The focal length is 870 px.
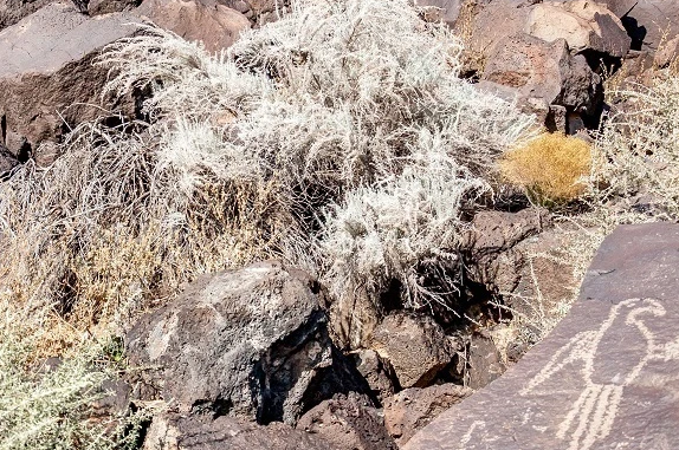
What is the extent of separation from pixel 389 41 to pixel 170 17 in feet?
6.84

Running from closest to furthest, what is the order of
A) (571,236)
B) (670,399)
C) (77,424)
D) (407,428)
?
1. (670,399)
2. (77,424)
3. (407,428)
4. (571,236)

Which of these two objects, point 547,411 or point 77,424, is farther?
point 77,424

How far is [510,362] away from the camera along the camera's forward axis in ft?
16.6

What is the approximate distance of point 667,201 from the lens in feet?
16.7

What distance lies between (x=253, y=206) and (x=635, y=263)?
297 centimetres

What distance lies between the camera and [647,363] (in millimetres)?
2648

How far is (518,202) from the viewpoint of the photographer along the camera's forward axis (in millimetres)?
6275

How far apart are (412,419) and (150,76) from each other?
3.41 meters

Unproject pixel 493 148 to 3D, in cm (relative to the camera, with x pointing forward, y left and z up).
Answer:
(636, -106, 55)

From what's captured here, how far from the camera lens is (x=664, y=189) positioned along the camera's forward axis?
513 cm

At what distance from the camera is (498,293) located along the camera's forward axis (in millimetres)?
5555

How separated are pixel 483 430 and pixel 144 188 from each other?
143 inches

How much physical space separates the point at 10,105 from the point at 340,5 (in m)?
2.62

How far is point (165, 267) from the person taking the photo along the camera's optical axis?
5.14 meters

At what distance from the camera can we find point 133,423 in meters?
3.79

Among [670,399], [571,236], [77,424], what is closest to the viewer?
[670,399]

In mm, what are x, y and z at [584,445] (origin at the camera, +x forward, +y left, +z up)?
(2469, -637, -585)

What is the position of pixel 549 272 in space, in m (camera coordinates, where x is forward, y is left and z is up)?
(5.42, -1.21, -0.27)

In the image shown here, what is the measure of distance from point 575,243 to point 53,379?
310 cm

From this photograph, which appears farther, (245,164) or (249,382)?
(245,164)

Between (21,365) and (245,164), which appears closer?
(21,365)

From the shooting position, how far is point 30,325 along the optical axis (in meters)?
4.21
